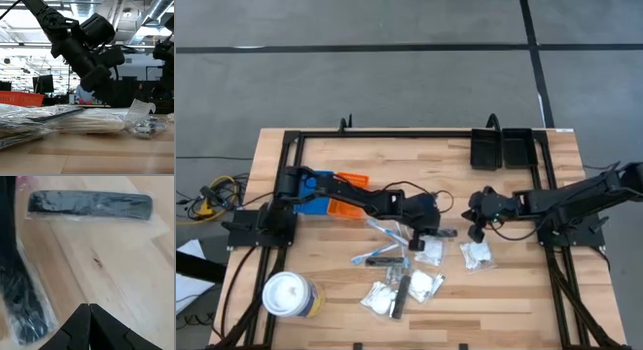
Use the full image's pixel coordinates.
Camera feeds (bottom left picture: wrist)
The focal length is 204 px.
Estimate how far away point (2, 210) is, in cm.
14.7
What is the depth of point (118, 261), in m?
0.18
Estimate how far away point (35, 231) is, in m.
0.20
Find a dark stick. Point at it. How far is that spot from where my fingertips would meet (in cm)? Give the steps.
Where the fingertips would meet: at (89, 312), depth: about 10.9 cm
Dark stick: at (88, 204), depth: about 20.6 cm
Ahead = object depth - fingertip depth = 20.6 - 10.9 = 9.7 cm
Right of the fingertips: about 0.9 cm
Down from the fingertips: about -9.2 cm
Distance = sqrt(ahead^2 + right^2 + down^2) = sqrt(9.7^2 + 0.9^2 + (-9.2)^2) = 13.4 cm
